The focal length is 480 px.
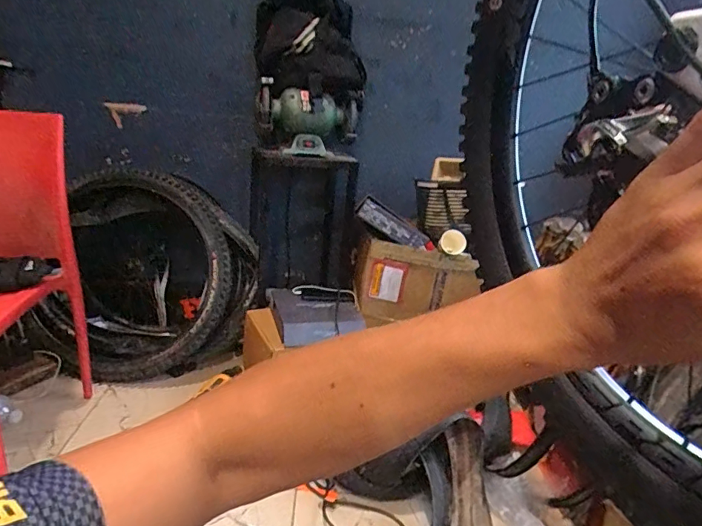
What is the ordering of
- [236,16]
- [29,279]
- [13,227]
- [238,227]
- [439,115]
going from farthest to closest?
[439,115] > [238,227] > [13,227] > [236,16] > [29,279]

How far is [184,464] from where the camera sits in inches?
10.25

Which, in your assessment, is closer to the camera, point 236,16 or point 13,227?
point 236,16

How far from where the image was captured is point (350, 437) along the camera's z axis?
27.7 centimetres

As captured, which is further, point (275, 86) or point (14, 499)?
point (275, 86)

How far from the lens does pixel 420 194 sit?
5.063 ft

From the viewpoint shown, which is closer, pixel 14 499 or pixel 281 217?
pixel 14 499

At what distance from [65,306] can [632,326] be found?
1592mm

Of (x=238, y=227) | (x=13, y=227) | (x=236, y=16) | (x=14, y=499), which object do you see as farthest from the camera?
(x=238, y=227)

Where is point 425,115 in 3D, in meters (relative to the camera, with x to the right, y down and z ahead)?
(0.276, -0.546, 1.766)

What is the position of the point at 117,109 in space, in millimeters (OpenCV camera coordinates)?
(-753, -496, 1539)

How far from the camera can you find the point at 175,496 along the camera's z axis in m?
0.250

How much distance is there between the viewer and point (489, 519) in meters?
1.144

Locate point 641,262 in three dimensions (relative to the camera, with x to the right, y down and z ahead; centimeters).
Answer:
(12.4, 0.0, 20.4)

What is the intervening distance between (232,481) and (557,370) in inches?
7.57

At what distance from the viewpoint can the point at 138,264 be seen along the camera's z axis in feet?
5.494

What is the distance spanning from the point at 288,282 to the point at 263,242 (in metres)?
0.200

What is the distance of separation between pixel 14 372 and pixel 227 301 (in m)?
0.643

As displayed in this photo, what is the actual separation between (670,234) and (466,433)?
1171 millimetres

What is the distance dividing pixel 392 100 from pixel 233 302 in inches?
34.34

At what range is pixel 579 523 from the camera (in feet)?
3.862

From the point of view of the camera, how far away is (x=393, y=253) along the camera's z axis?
1443mm

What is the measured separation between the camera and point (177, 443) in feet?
0.873
